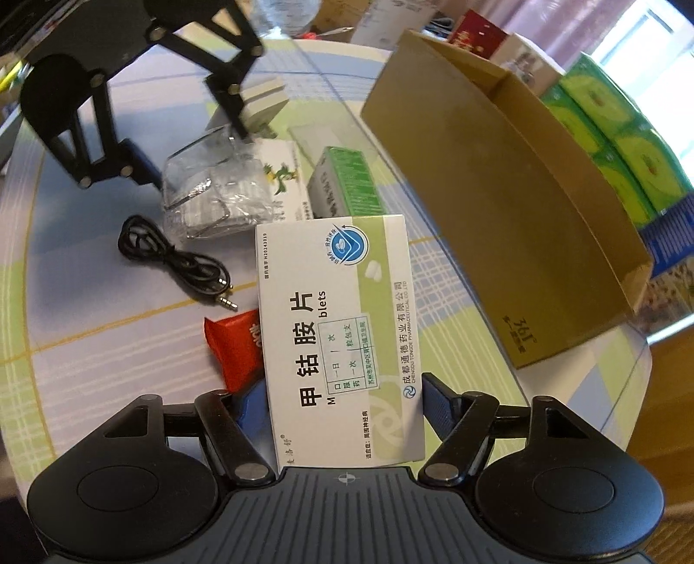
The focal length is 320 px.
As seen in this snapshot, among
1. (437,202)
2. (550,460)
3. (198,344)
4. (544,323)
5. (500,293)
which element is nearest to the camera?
(550,460)

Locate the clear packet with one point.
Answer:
[213, 191]

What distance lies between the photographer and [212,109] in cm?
26.6

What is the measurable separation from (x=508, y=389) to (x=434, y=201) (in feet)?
0.621

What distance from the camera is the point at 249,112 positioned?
0.684 ft

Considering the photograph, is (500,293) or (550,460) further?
(500,293)

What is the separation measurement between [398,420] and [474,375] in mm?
148

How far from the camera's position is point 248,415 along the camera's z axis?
0.100m

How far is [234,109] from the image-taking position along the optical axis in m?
0.156

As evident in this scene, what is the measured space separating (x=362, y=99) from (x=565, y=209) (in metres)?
0.304

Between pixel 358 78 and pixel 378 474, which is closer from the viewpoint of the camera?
pixel 378 474

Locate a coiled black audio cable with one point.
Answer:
[174, 256]

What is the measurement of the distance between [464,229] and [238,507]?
0.925 feet

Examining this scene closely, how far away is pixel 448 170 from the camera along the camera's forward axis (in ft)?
0.886

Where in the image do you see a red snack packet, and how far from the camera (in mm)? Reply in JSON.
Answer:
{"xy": [234, 352], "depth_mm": 162}

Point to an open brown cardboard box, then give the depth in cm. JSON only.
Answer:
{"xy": [499, 208], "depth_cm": 23.7}

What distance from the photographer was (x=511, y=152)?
20.9cm

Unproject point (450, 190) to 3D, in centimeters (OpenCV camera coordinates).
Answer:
(9.6, -10.0, 27.5)

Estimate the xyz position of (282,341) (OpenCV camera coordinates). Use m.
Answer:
(-0.025, 0.017, 0.127)

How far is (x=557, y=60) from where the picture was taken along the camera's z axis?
2.937 feet

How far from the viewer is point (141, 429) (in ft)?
0.228

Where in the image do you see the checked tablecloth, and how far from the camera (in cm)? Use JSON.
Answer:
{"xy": [109, 347], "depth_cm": 15.3}
